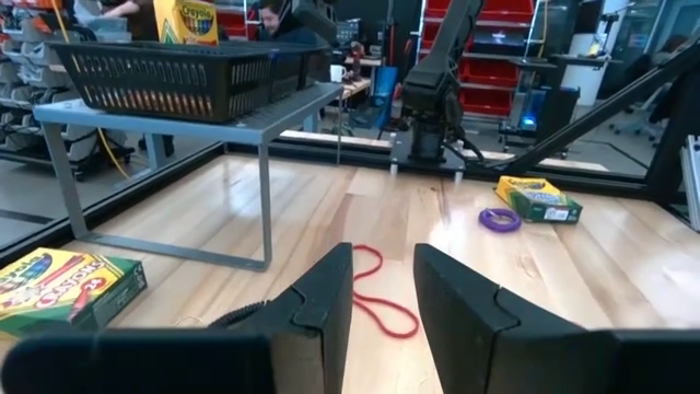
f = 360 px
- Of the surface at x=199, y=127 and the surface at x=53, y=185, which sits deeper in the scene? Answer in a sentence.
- Looking at the surface at x=199, y=127 and the surface at x=53, y=185, the one further back is the surface at x=53, y=185.
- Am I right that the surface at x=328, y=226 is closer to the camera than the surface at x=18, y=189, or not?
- yes
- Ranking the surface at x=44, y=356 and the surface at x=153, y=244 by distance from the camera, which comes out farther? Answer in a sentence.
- From the camera's viewpoint, the farther of the surface at x=44, y=356 and the surface at x=153, y=244 is the surface at x=153, y=244.
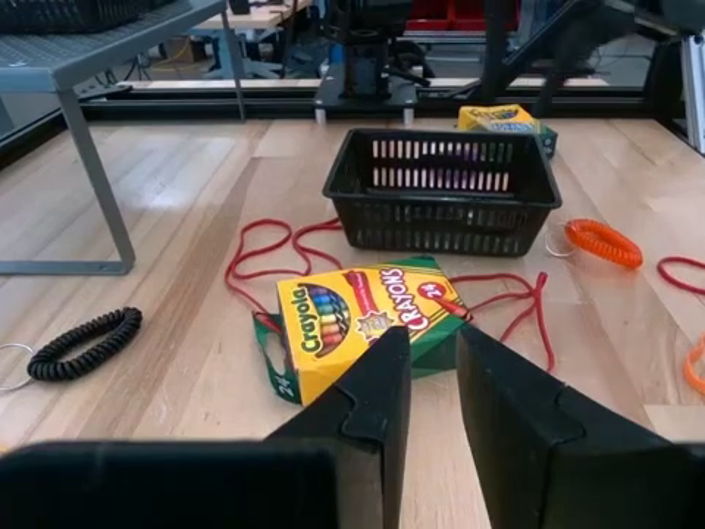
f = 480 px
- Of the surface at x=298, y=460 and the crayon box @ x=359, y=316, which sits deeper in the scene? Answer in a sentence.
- Looking at the surface at x=298, y=460 and the crayon box @ x=359, y=316, the one further back is the crayon box @ x=359, y=316.
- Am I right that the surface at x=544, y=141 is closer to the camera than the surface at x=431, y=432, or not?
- no
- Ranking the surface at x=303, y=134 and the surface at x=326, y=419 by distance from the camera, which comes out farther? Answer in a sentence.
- From the camera's viewpoint, the farther of the surface at x=303, y=134 and the surface at x=326, y=419 is the surface at x=303, y=134.
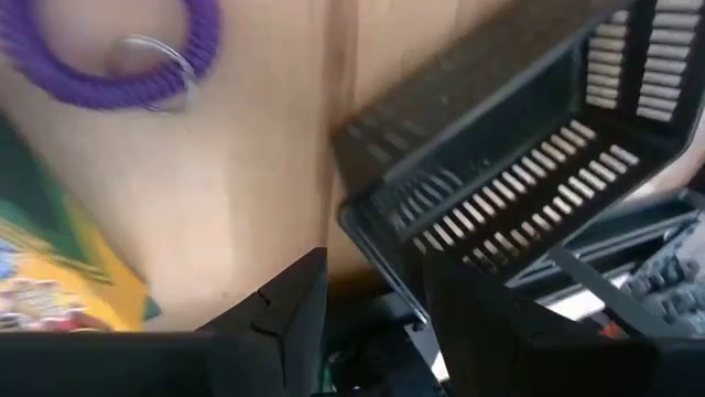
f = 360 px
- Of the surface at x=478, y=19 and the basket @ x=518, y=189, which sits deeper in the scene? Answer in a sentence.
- Looking at the surface at x=478, y=19 and the basket @ x=518, y=189, the one further back is the basket @ x=518, y=189.
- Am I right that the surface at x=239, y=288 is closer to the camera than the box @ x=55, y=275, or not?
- no
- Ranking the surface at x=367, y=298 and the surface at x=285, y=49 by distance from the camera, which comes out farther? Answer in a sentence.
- From the camera's viewpoint, the farther of the surface at x=367, y=298 and the surface at x=285, y=49 is the surface at x=367, y=298.
